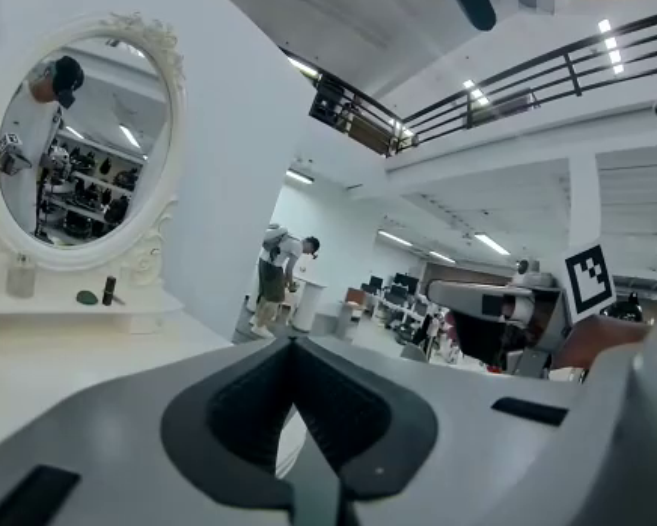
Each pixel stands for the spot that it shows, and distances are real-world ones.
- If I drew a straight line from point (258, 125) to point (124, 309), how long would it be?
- 3.1 feet
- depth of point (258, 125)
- 3.0 feet
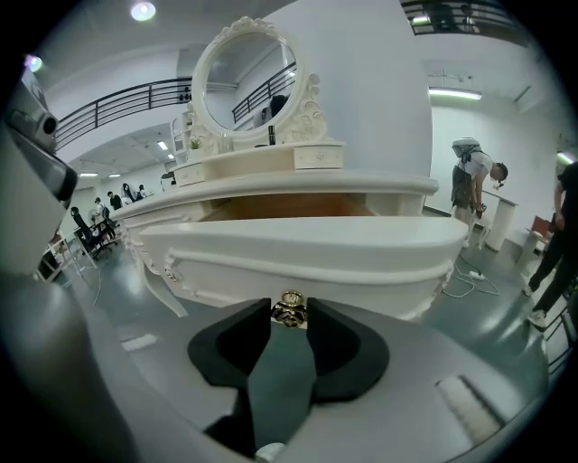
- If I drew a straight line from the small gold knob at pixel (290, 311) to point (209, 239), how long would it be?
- 0.3 feet
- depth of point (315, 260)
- 0.3 feet
